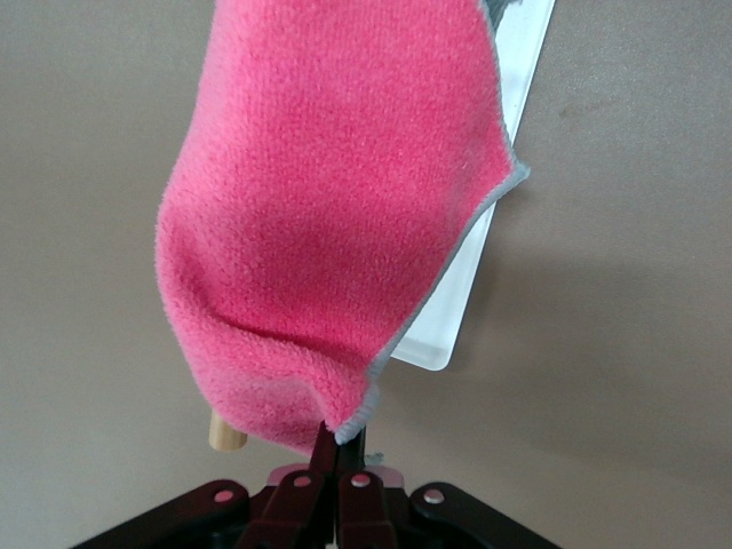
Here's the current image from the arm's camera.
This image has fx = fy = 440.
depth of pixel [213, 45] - 0.12 metres
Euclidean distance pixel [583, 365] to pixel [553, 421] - 0.04 metres
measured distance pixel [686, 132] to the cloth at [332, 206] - 0.19 metres
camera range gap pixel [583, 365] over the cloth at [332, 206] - 0.12 metres
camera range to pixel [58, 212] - 0.35 metres
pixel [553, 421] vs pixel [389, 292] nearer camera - Pixel [389, 292]
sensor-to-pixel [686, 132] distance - 0.21 metres
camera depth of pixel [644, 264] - 0.23 metres
